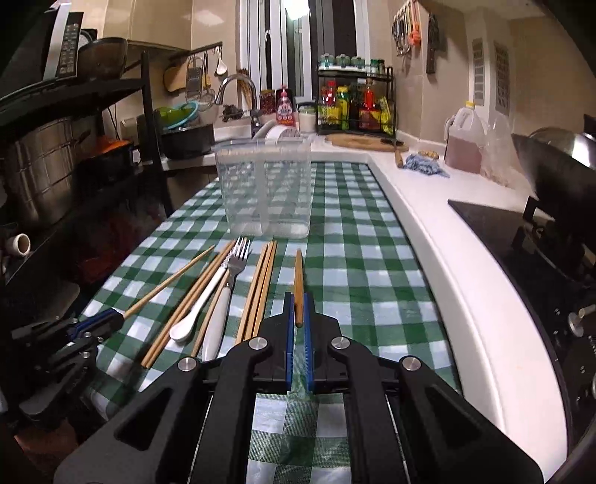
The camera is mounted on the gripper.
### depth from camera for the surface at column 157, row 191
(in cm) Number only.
82.6

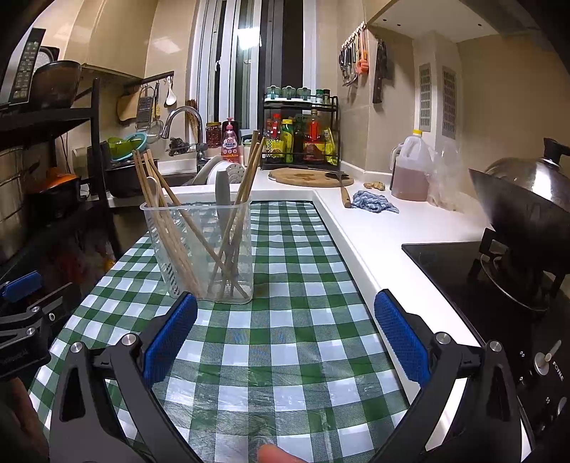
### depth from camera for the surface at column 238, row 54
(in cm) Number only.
99.5

